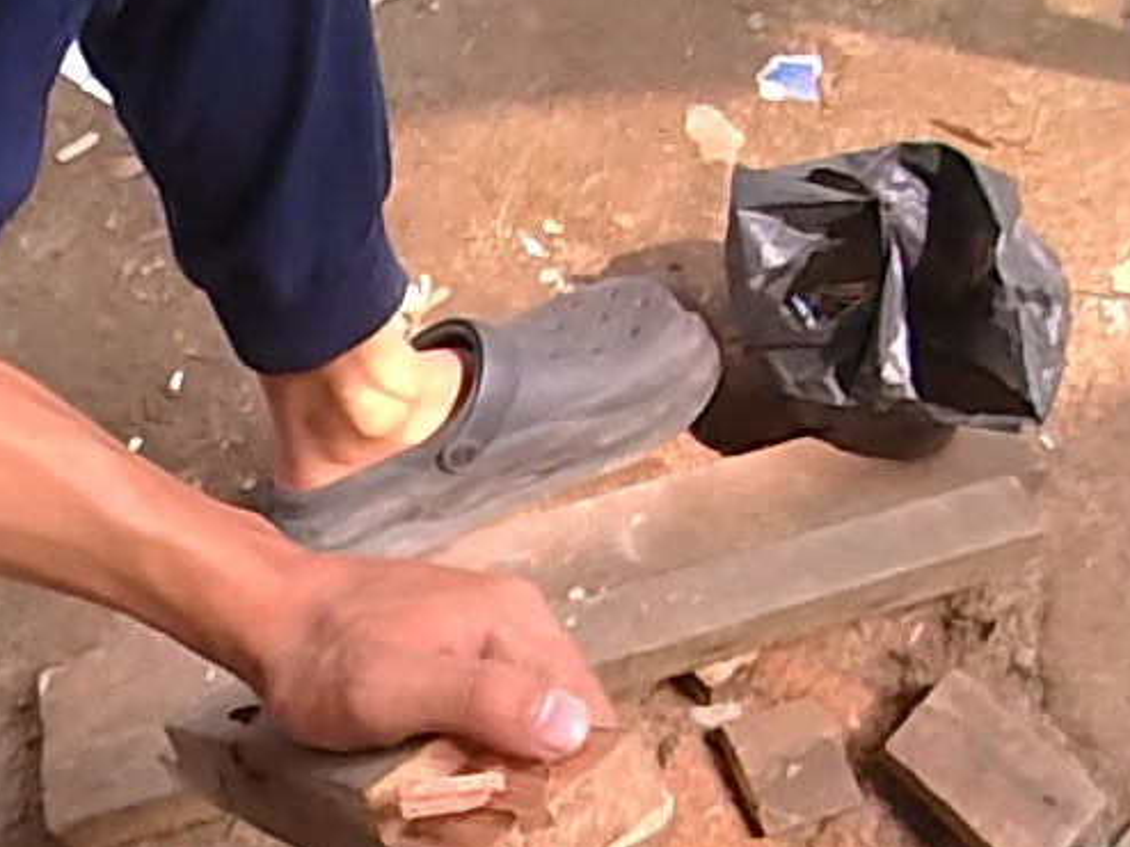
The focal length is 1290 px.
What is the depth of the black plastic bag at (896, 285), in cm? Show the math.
Endpoints: (725, 281), (1069, 283)
Physical span ≈ 19.5 cm
Apparent span = √((1069 - 725)² + (283 - 281)²) = 344 px
Distance = focal length × physical span / apparent span = 1290 × 19.5 / 344 = 73.1 cm
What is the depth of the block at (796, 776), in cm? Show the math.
Endpoints: (763, 708), (813, 828)
Physical span ≈ 7.0 cm
Apparent span = √((813 - 763)² + (828 - 708)²) = 130 px
Distance = focal length × physical span / apparent span = 1290 × 7.0 / 130 = 69.5 cm
